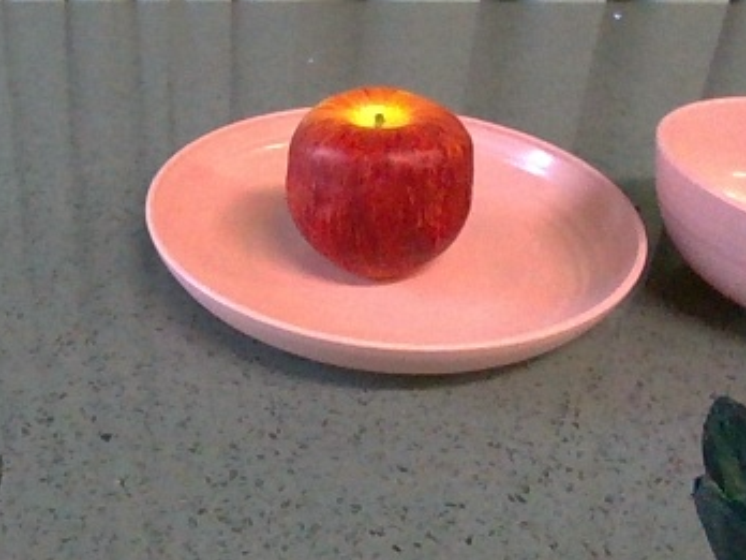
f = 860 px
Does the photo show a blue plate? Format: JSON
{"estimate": false}
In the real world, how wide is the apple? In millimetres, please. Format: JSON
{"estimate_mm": 69}
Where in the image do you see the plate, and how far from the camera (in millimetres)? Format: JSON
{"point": [511, 305], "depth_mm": 322}
